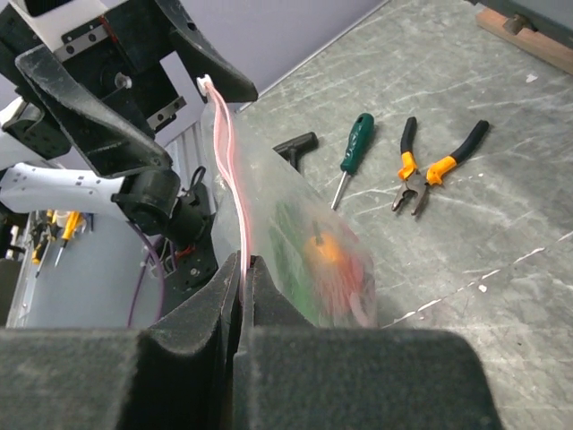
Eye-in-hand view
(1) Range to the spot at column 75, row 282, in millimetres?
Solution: 746 mm
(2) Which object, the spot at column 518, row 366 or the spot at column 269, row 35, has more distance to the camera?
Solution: The spot at column 269, row 35
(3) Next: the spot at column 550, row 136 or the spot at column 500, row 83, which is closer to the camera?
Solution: The spot at column 550, row 136
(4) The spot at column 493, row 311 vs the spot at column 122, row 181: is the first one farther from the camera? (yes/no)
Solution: No
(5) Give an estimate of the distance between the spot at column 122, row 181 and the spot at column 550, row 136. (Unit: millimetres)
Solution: 506 mm
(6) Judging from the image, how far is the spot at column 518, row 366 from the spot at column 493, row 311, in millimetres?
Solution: 48 mm
